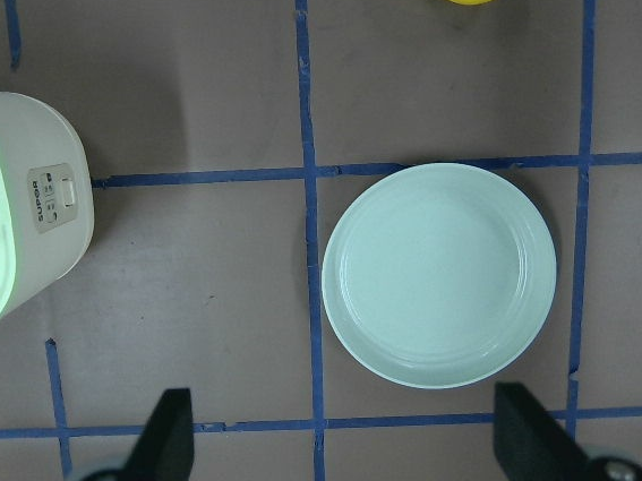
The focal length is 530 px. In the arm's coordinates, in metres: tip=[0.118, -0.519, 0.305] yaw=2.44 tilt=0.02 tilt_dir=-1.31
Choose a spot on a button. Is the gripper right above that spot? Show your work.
Button: at (66, 186)
Where the gripper would land: (320, 238)
Error right in the image ~ -0.190 m
Error up in the image ~ 0.056 m
Image right, in the arm's axes = (cos(yaw), sin(yaw)) = (cos(2.44), sin(2.44)) = (-0.764, 0.645)
Image up, in the arm's axes = (-sin(yaw), cos(yaw)) = (-0.645, -0.764)
Move = error right * image right + error up * image up = -0.190 * (-0.764, 0.645) + 0.056 * (-0.645, -0.764) = (0.109, -0.165) m
New position = tip + move = (0.118, -0.519) + (0.109, -0.165) = (0.227, -0.684) m
Distance to move = sqrt(0.109**2 + (-0.165)**2) = 0.198 m
Lined up (within 0.02 m)? 0.198 >= 0.02, so no
